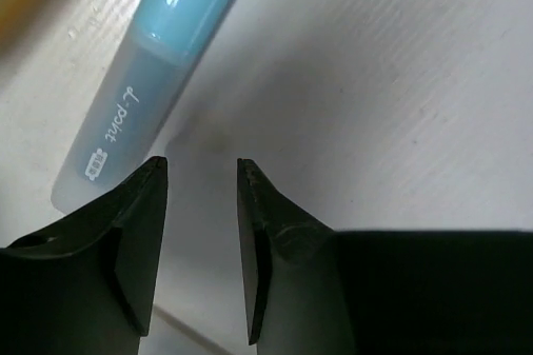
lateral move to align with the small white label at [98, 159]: Left: 3.7 centimeters.
